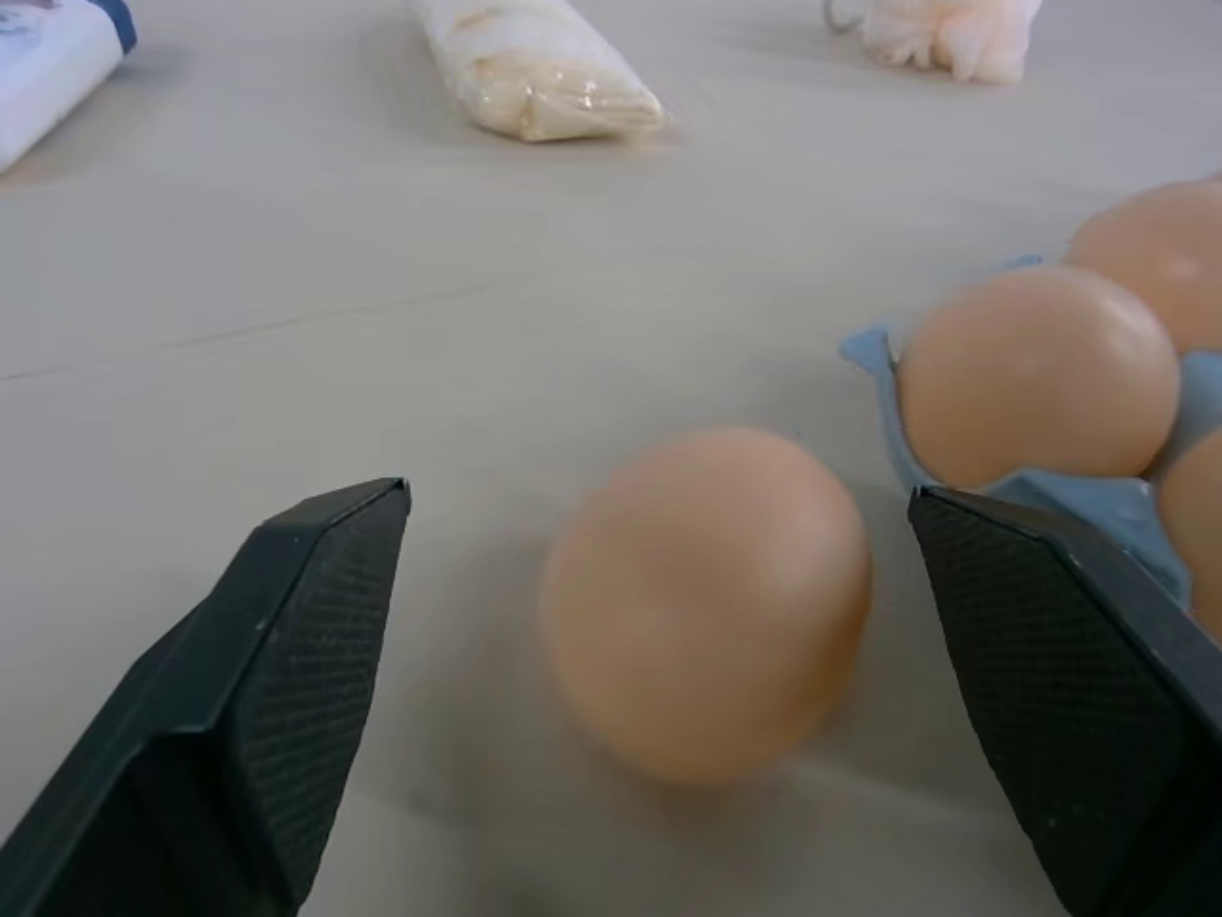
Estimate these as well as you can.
- How wide must the gripper open to fit around the egg at <707, 597> (millimetres)? Roughly is fine. Just the number.
= 47
